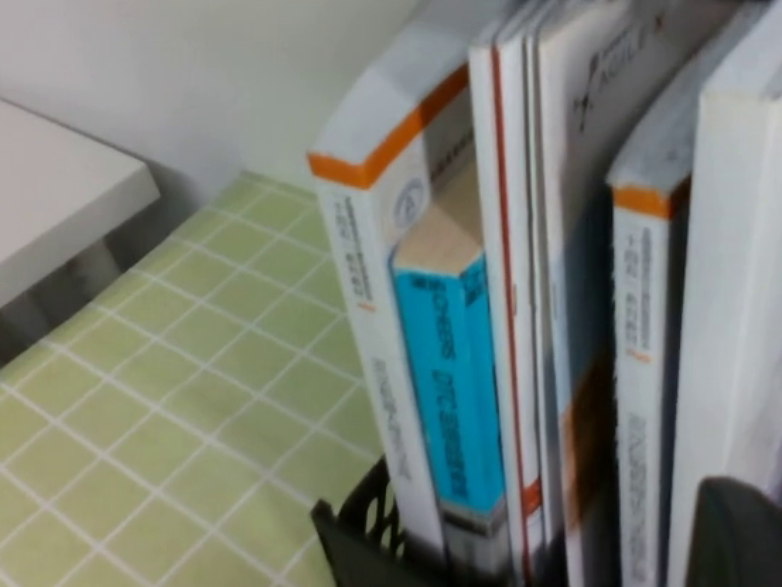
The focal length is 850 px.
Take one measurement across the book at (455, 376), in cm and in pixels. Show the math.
Actual size ≈ 2.6 cm
Endpoints: (414, 380), (493, 373)
Size in the image = √((493 − 414)² + (380 − 373)²) = 79 px
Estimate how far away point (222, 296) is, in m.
0.636
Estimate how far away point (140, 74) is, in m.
0.754
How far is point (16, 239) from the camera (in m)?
0.750
